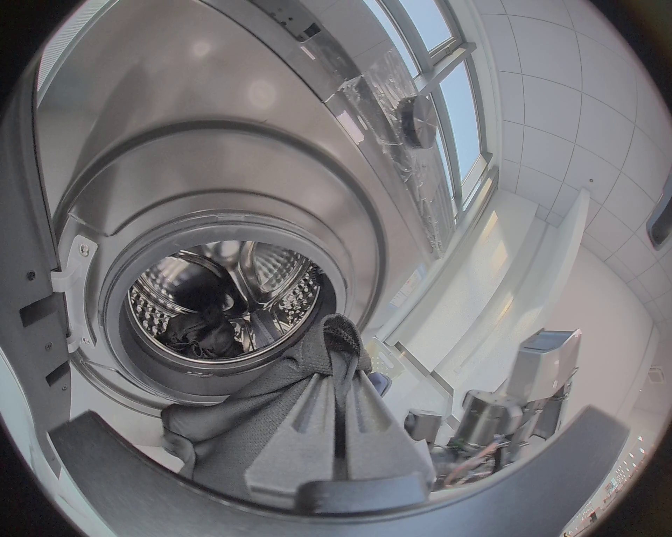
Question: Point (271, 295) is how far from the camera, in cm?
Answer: 57cm

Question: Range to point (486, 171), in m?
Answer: 1.87m

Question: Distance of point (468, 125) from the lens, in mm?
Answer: 1334mm

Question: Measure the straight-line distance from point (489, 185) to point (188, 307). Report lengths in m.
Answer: 3.12m

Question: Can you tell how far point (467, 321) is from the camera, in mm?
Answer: 1897mm

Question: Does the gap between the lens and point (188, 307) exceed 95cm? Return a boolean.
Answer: False

